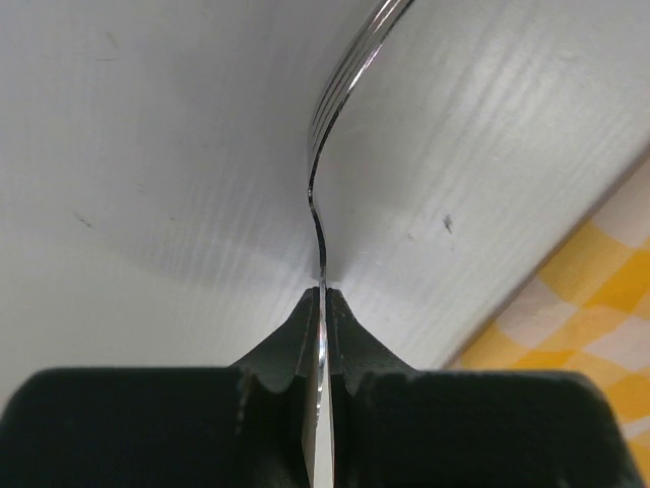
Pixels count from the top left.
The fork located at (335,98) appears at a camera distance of 110 mm.
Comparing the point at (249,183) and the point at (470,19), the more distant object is the point at (249,183).
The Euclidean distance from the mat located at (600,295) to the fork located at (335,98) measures 112 mm.
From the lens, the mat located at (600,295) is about 137 mm away.
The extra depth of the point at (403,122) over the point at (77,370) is 78 mm.
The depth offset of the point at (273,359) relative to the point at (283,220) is -55 mm.
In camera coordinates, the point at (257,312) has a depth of 165 mm.
